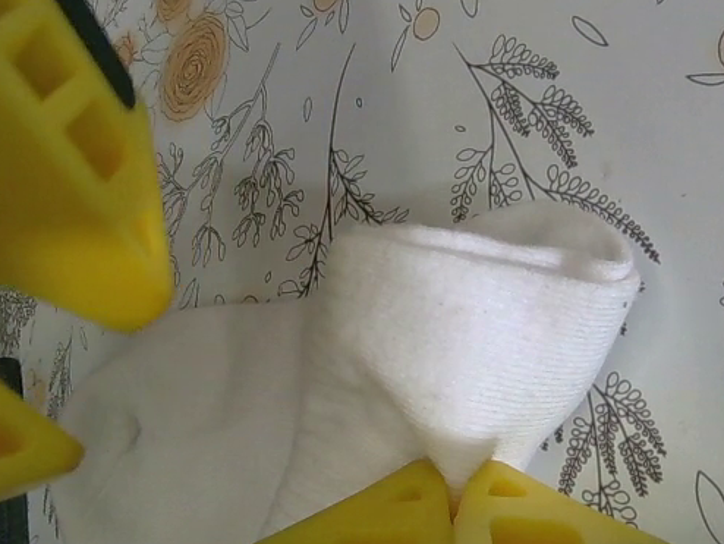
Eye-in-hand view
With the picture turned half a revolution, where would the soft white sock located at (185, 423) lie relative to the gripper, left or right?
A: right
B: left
A
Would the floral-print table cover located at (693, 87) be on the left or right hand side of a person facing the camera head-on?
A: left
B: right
A
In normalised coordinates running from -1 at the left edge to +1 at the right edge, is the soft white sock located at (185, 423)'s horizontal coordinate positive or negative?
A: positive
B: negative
B
